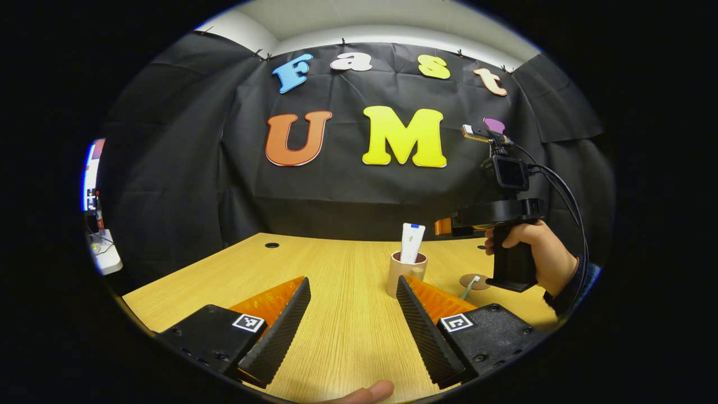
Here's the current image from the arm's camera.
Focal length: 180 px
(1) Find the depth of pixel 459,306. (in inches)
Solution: I'd say 3.3 in.
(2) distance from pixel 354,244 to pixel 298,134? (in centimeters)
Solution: Estimated: 56.6 cm.
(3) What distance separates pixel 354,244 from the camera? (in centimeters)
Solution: About 66.0 cm.
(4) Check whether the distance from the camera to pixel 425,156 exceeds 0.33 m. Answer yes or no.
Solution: Yes.
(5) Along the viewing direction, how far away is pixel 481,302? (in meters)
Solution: Approximately 0.255 m.
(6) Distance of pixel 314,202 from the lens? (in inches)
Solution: Maybe 27.0 in.
